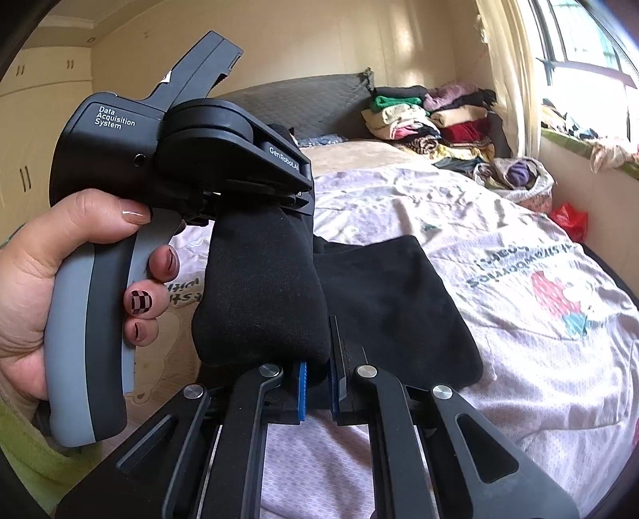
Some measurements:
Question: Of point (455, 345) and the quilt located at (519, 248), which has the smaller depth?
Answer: Point (455, 345).

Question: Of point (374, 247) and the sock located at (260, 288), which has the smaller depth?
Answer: The sock located at (260, 288).

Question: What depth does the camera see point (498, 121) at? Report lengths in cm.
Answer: 115.0 cm.

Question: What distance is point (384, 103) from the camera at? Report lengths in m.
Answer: 1.346 m.

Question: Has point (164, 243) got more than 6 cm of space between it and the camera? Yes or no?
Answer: Yes.

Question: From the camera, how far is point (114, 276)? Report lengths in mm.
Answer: 71 mm.

